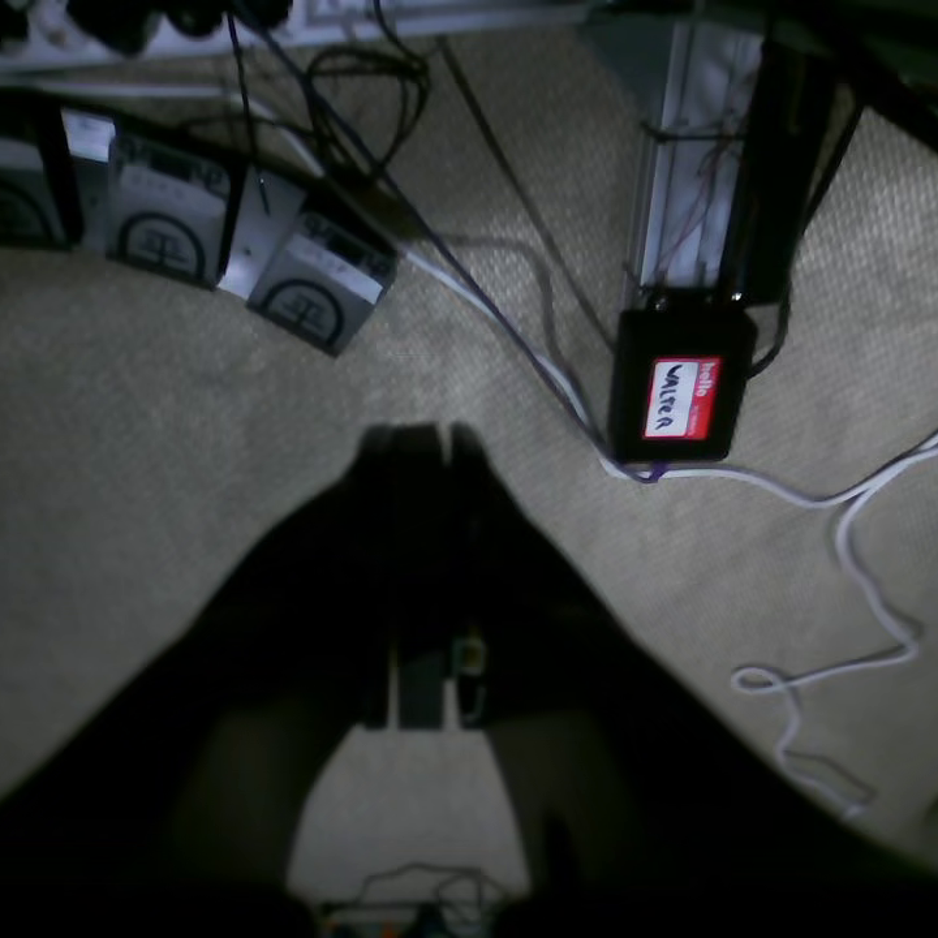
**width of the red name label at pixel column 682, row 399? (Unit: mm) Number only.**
57

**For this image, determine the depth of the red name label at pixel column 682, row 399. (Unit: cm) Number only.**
58.6

